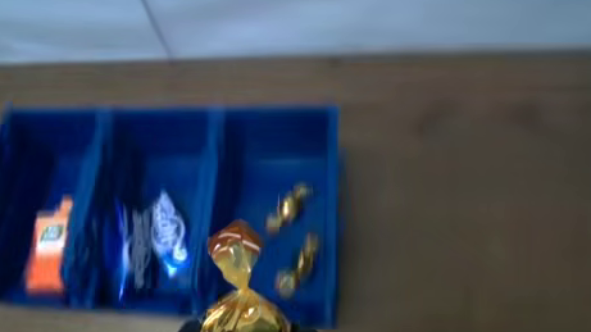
**i need the depth for the point at (166, 128)
(Unit: cm) Round it.**
The distance between the lens and the point at (166, 128) is 37 cm.

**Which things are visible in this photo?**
The photo shows a blue divided tray on a wooden surface, an orange box, a bundle of white and blue items, several gold-wrapped candies, and a pale surface at the top.

**I'm trying to figure out if the point at (246, 124) or the point at (212, 210) is closer to the camera. Which?**
Comparing the point at (246, 124) and the point at (212, 210), the smaller distance from the camera belongs to the point at (212, 210).

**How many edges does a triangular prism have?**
A triangular prism has nine edges.

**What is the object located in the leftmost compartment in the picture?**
It is an orange box that appears to be a pack of Tic Tac mints.

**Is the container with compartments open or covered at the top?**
Open at the top

**Tell me whether the tray seen at (158, 119) is closer to the camera than the point at (33, 82).**
yes

